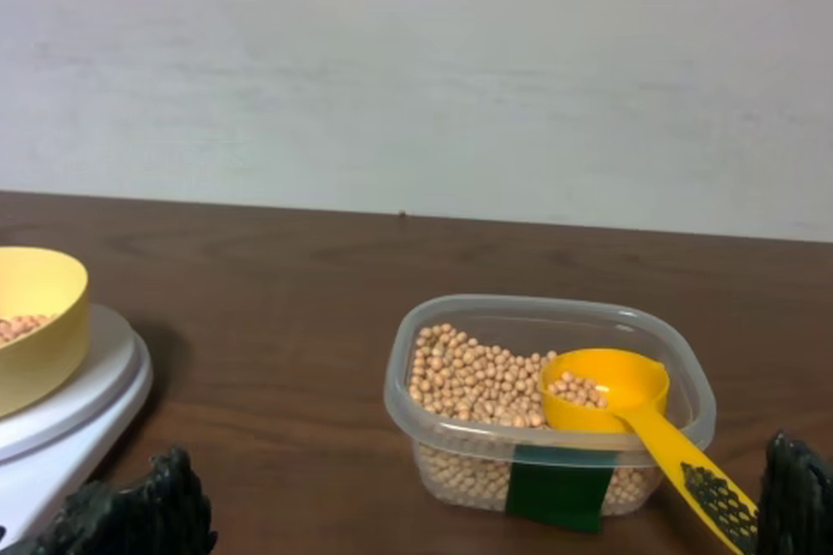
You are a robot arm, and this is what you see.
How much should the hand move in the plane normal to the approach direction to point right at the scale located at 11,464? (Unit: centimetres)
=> 22.1 centimetres to the left and 10.9 centimetres down
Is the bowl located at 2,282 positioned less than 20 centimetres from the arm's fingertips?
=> no
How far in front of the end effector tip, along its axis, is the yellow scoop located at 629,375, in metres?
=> 0.186 metres
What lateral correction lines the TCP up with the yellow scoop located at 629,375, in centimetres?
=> 8.5 centimetres to the right
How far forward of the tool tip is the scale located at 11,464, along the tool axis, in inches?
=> 5.4 inches
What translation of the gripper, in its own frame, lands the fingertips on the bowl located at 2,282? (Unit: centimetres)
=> 27.1 centimetres to the left, 4.9 centimetres down and 22.2 centimetres forward
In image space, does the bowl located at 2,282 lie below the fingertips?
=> no
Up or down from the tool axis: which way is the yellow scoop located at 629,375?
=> down
